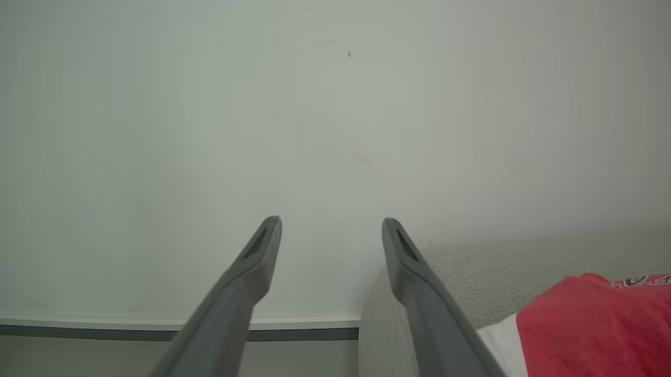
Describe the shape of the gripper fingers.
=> Long and tapered, with narrow tips
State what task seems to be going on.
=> Possibly picking up the fabric item
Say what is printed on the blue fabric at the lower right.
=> The fabric is red, not blue
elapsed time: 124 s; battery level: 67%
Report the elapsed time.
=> The elapsed time is 124 s.
What depth would a depth sensor at the camera report for pixel x=432, y=151? (in millimeters) Answer in a sentence.
=> In this image, the depth of pixel x=432, y=151 is roughly 432 millimetres.
Looking at this photo, what's the depth of the spot seen at x=155, y=335? (in millimeters) Answer in a sentence.
=> In this image, the depth of the spot seen at x=155, y=335 is roughly 616 millimetres.
Roughly how far is pixel x=540, y=173 from pixel x=114, y=92 in the actual scene? (in millimeters) Answer in a sentence.
=> From pixel x=540, y=173 to pixel x=114, y=92 it is 737 millimetres.
